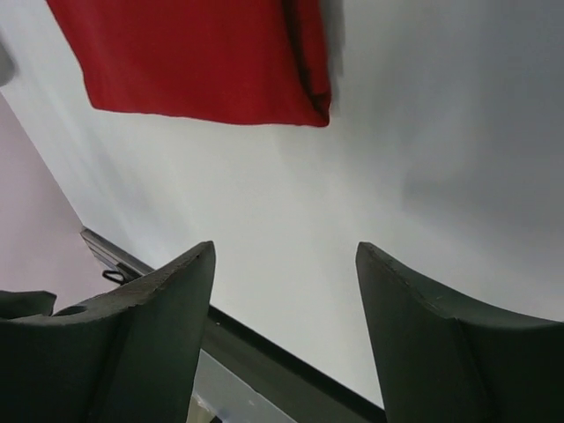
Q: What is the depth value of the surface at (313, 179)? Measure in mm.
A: From the viewpoint of this photo, the surface at (313, 179) is 224 millimetres away.
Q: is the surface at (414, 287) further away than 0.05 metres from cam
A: yes
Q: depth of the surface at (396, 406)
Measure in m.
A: The estimated depth of the surface at (396, 406) from the camera is 0.104 metres.
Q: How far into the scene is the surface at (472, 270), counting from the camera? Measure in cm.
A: The surface at (472, 270) is at a depth of 18.2 centimetres.
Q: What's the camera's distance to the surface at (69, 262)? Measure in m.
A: The camera is separated from the surface at (69, 262) by 0.776 metres.
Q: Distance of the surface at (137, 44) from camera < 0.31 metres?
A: yes
